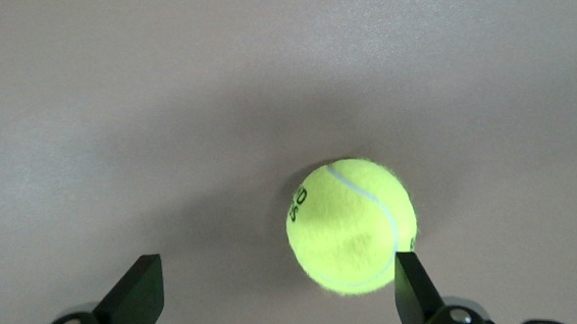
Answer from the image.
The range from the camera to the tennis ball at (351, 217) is 18.5 cm.
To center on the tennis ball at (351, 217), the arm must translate right.
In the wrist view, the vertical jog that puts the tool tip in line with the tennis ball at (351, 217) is 1.0 cm up.
